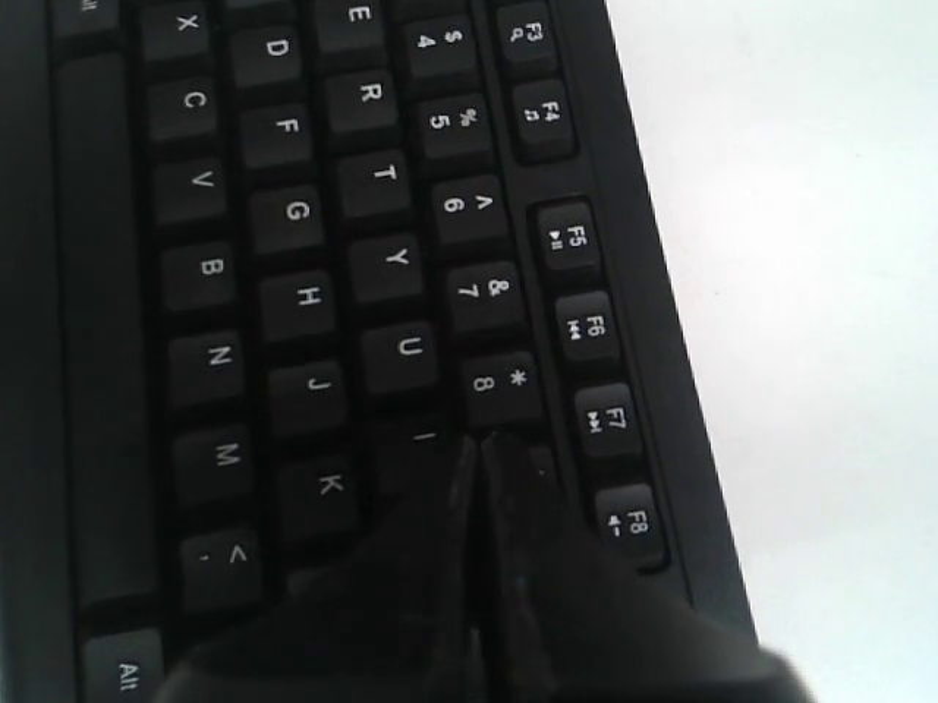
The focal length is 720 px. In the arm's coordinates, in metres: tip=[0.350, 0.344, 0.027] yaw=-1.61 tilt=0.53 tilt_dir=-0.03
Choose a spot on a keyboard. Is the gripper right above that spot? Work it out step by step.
Keyboard: at (356, 237)
Spot straight below the gripper: (474, 516)
Offset right in the picture: about -0.025 m
Offset up in the picture: about 0.056 m
Picture right, in the arm's axes = (cos(yaw), sin(yaw)) = (cos(-1.61), sin(-1.61)) = (-0.039, -0.999)
Picture up, in the arm's axes = (-sin(yaw), cos(yaw)) = (0.999, -0.039)
Move = offset right * picture right + offset up * picture up = -0.025 * (-0.039, -0.999) + 0.056 * (0.999, -0.039) = (0.057, 0.023) m
New position = tip + move = (0.350, 0.344) + (0.057, 0.023) = (0.407, 0.367) m
Distance to move = sqrt(0.057^2 + 0.023^2) = 0.061 m
Lined up (within 0.02 m)? 0.061 >= 0.02, so no
